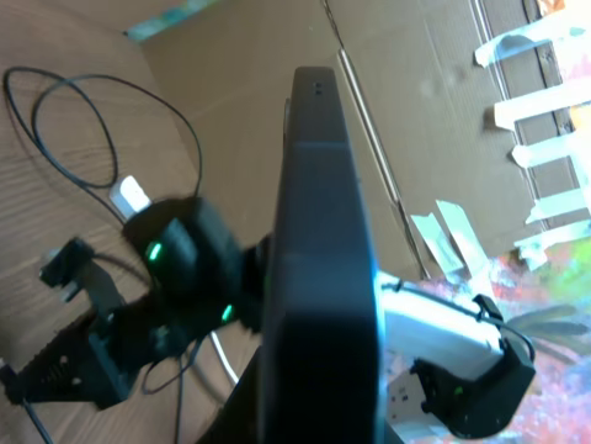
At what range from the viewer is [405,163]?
96.0 cm

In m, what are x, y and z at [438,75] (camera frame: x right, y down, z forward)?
(0.323, -0.330, 0.908)

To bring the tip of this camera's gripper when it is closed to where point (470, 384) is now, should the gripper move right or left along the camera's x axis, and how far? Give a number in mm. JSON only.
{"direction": "right", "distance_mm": 175}

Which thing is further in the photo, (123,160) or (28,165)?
(123,160)

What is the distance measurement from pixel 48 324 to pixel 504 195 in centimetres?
94.9

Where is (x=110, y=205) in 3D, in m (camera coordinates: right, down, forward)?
(-0.285, -0.026, 0.607)

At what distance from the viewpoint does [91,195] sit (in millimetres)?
574

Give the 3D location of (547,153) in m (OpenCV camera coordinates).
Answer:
(0.580, -0.158, 0.929)

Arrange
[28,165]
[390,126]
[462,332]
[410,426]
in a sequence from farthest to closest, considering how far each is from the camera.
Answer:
[390,126] > [28,165] > [410,426] > [462,332]

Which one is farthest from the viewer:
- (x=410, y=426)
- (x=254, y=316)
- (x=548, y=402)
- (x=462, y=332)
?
(x=548, y=402)

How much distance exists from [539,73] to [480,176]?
0.253 m

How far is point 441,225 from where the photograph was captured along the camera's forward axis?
989 millimetres

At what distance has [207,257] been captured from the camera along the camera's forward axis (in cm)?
30.7

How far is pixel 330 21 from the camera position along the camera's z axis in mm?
900

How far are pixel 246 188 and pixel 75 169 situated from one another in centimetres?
49.2

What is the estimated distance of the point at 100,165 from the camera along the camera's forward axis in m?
0.622

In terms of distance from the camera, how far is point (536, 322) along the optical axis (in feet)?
3.413

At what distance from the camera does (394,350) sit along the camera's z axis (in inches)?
14.67

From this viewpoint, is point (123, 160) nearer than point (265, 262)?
No

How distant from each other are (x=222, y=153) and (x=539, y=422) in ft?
3.717

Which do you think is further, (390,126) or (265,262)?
(390,126)

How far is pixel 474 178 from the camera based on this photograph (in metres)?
0.955

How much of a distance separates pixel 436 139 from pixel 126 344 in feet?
2.719

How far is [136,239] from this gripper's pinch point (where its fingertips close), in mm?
230

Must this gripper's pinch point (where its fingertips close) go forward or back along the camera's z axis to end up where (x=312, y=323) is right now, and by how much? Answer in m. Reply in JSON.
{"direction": "back", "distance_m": 0.047}

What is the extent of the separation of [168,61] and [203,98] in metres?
0.123

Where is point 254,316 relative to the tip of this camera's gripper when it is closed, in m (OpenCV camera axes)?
(-0.030, 0.041, 0.224)
